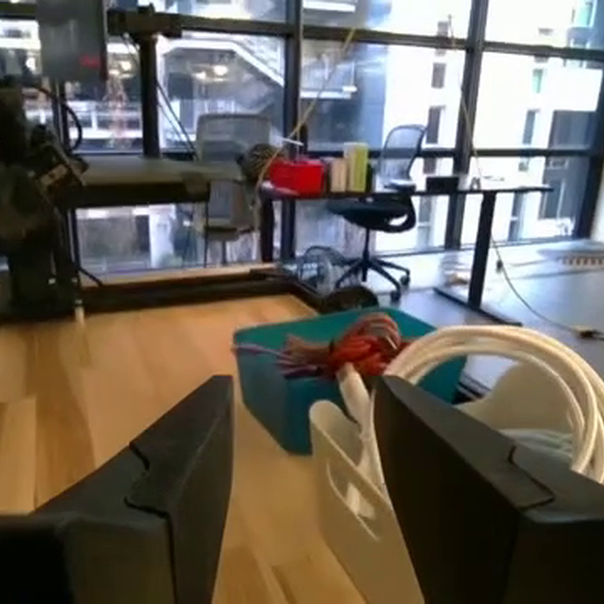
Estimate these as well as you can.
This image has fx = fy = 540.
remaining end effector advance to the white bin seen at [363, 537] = 5.0 in.
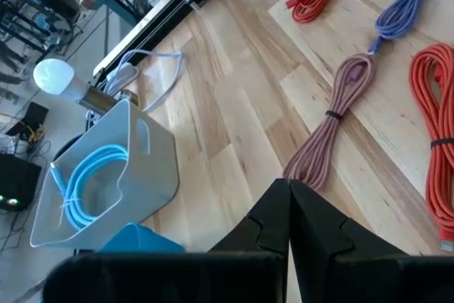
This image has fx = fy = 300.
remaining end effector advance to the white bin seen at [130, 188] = 8.0 in.
